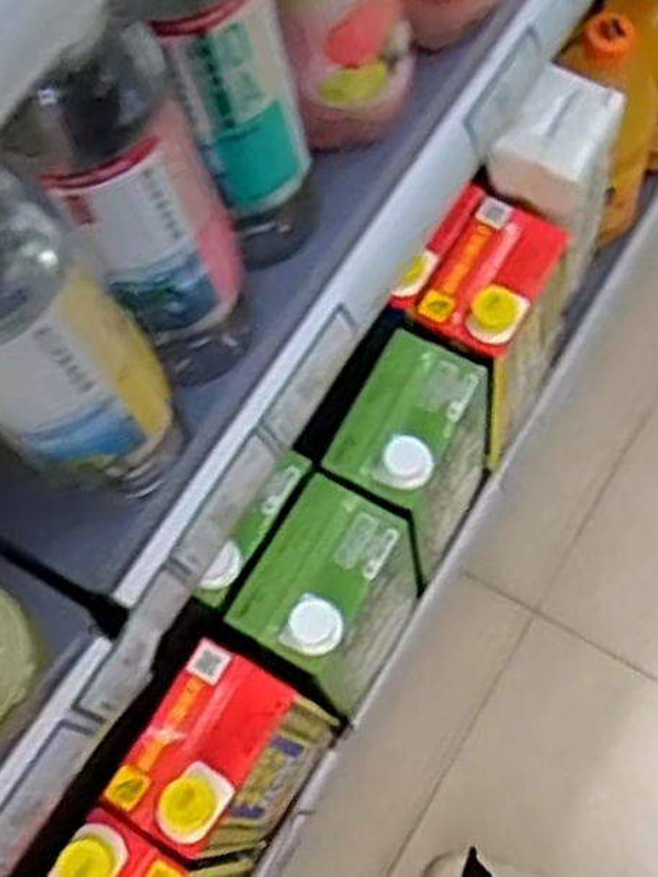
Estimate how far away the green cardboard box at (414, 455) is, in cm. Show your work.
Edges: (398, 328), (425, 582)
Actual size ≈ 15.7 cm
Apparent size = √((425 − 398)² + (582 − 328)²) = 255 px
Focal length ≈ 1100 px
Distance = focal length × actual size / apparent size = 1100 × 15.7 / 255 = 67.7 cm
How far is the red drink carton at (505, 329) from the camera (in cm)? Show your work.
Edges: (472, 189), (493, 469)
Actual size ≈ 17.9 cm
Apparent size = √((493 − 472)² + (469 − 189)²) = 281 px
Distance = focal length × actual size / apparent size = 1100 × 17.9 / 281 = 70.1 cm
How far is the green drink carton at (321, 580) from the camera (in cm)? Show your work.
Edges: (385, 509), (291, 664)
Actual size ≈ 10.4 cm
Apparent size = √((385 − 291)² + (664 − 509)²) = 181 px
Distance = focal length × actual size / apparent size = 1100 × 10.4 / 181 = 63.2 cm
